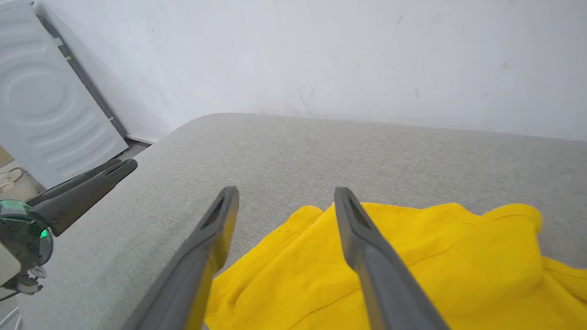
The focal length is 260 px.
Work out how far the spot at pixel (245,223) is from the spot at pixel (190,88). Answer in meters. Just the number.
0.732
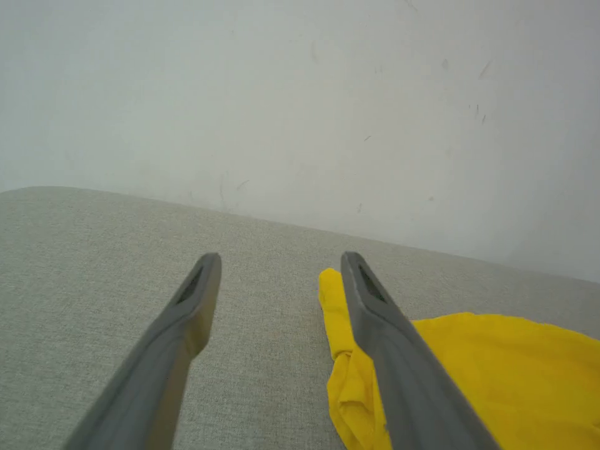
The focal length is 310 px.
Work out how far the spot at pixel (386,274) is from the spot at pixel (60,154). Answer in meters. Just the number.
0.586
